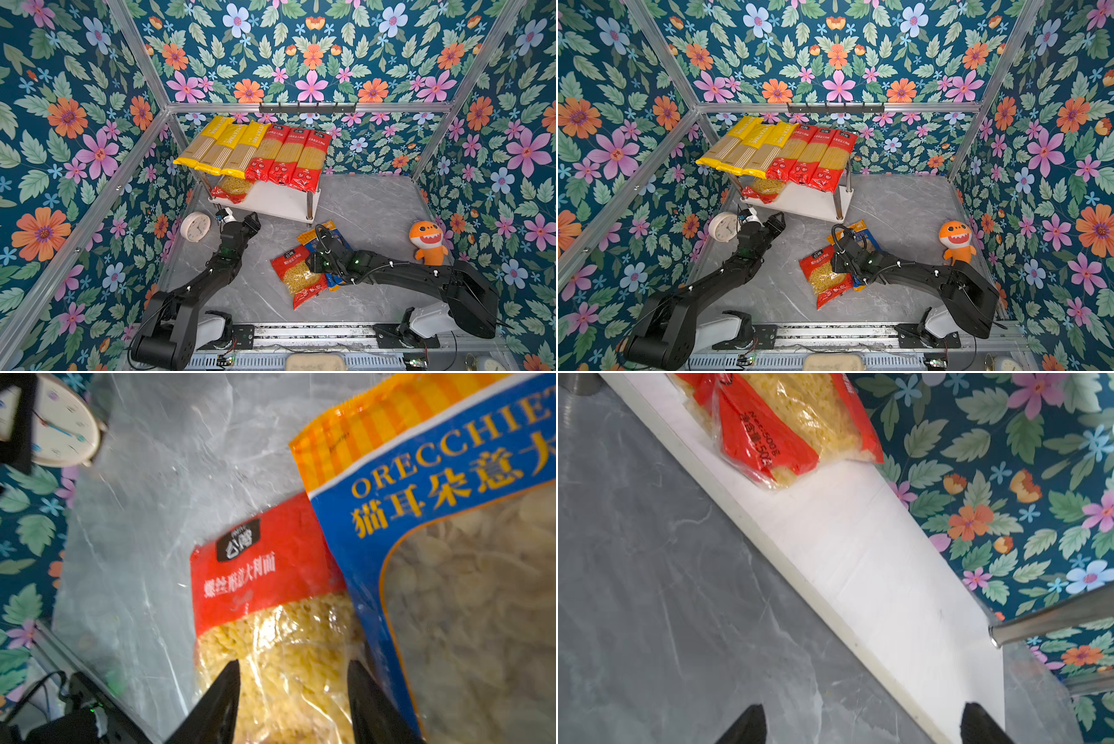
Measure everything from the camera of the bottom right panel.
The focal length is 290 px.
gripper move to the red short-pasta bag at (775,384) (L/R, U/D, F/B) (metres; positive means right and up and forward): [-0.061, 0.098, 0.168]
